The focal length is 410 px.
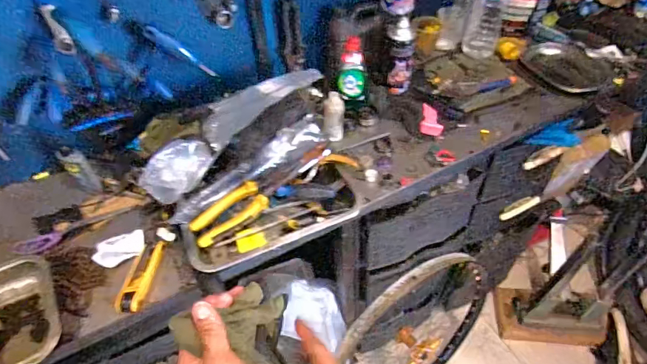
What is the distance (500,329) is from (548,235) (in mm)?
389

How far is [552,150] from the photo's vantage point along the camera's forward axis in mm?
1017

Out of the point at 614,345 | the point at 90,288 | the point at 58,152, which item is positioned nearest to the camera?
the point at 90,288

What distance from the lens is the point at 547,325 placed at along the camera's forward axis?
138.0 centimetres

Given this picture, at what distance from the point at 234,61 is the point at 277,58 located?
106 mm

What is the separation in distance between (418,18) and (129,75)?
2.397ft

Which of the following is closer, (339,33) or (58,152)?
(58,152)

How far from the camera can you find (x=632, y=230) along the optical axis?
1.489m

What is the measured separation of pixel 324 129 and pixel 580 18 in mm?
868

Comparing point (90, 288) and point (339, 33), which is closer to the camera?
point (90, 288)

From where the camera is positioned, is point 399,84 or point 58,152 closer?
point 58,152

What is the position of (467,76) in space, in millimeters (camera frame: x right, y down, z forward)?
(367, -268, 1041)

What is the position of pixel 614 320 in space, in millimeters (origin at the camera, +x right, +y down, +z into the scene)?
(944, 449, 1323)

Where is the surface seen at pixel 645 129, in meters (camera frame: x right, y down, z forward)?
(1.126, -0.185, 1.416)

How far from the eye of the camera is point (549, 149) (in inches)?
40.38

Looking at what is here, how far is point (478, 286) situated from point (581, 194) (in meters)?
0.653

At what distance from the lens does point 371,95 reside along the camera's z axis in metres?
1.006

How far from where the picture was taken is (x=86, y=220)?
0.791 m

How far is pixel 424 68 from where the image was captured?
3.497 feet

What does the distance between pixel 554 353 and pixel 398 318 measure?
24.09 inches

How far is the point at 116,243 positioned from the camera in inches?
28.25

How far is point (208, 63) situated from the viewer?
85.5cm

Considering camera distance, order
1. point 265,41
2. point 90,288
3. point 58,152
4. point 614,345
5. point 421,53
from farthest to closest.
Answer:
point 614,345 → point 421,53 → point 265,41 → point 58,152 → point 90,288
